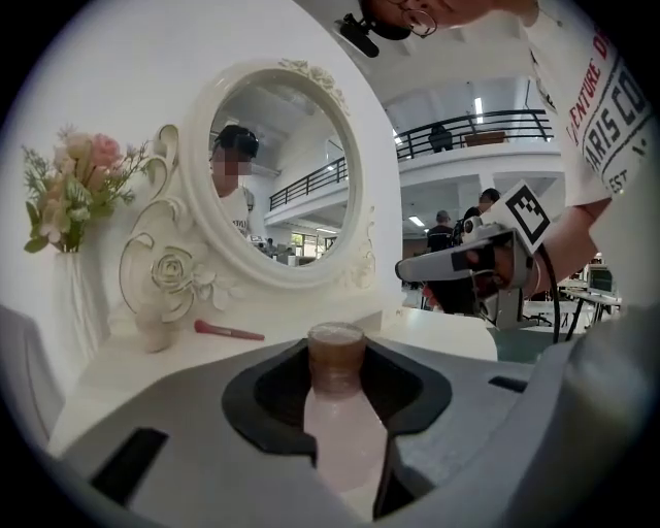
Find a brown cap. Give the pixel, then the depth in inches.
[337, 355], 3.0 inches
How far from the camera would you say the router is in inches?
Router not found
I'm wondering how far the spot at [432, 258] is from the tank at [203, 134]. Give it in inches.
Not in view
Give me the depth of the spot at [210, 230]. Give it in inches.
8.1 inches
